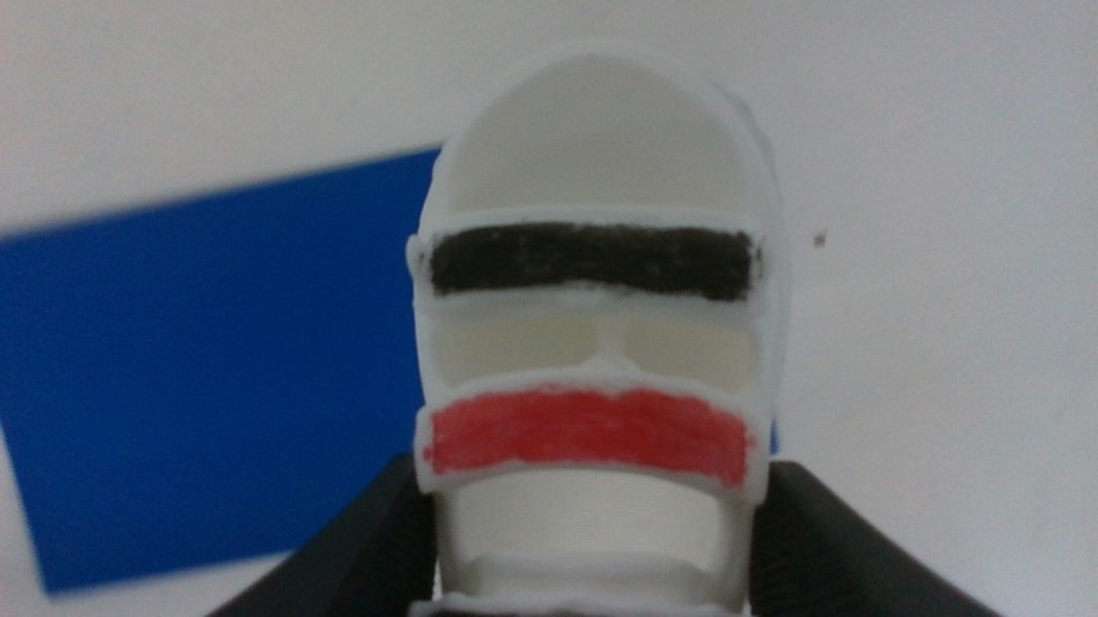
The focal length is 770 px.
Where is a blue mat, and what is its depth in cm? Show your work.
Pixel: (208, 377)
Endpoints: (199, 198), (274, 552)
Apparent size = sqrt((274 - 199)^2 + (552 - 198)^2) = 362 px
Real size ≈ 9.0 cm
Distance = focal length * real size / apparent size = 770 * 9.0 / 362 = 19.1 cm
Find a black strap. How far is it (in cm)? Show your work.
Pixel: (589, 259)
Endpoints: (431, 258), (750, 264)
Apparent size = sqrt((750 - 431)^2 + (264 - 258)^2) = 319 px
Real size ≈ 4.0 cm
Distance = focal length * real size / apparent size = 770 * 4.0 / 319 = 9.7 cm
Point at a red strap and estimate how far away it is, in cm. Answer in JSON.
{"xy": [589, 434], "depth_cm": 8.9}
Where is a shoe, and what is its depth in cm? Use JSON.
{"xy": [591, 371], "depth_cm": 9.1}
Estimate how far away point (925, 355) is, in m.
0.196
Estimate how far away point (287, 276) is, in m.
0.191
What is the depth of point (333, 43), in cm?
18.9
